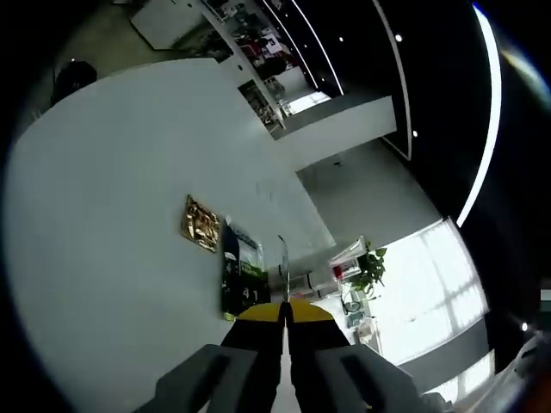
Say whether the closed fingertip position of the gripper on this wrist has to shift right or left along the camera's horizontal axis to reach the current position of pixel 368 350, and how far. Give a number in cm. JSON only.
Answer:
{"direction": "right", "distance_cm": 3.6}

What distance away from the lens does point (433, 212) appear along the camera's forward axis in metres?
2.18

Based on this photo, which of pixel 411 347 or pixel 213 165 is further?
pixel 411 347

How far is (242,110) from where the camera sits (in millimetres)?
614

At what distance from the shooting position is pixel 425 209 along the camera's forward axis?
2272mm

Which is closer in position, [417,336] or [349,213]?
[417,336]

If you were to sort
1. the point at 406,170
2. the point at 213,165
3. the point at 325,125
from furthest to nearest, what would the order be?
1. the point at 406,170
2. the point at 325,125
3. the point at 213,165

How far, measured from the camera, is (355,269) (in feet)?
1.02

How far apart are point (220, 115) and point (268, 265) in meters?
0.39

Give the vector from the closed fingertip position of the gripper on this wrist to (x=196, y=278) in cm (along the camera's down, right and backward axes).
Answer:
(1.8, -9.5, -5.5)

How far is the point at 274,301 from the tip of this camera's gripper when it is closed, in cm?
19.4

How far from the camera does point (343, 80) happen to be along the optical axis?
3.49 m

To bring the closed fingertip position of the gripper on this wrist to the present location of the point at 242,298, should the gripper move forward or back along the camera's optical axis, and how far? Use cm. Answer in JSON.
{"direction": "forward", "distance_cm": 10.8}

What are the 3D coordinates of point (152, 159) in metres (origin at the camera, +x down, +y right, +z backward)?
(-0.071, -0.161, -0.173)

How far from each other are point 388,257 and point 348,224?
0.83 m

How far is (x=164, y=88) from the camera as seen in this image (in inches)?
8.51

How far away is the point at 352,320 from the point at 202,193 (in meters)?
1.12

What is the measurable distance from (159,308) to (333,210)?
3.02 metres

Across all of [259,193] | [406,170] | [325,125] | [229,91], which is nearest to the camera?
[259,193]

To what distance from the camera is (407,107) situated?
188.3 centimetres

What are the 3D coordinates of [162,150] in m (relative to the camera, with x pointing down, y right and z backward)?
(-0.090, -0.163, -0.192)

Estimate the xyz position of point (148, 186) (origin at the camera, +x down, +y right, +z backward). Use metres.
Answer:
(-0.035, -0.150, -0.159)

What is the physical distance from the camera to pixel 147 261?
13.1 centimetres

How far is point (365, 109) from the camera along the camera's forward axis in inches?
85.00

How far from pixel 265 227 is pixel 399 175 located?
325.6 centimetres

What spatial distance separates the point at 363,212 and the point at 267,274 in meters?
2.77

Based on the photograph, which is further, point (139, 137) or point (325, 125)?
point (325, 125)
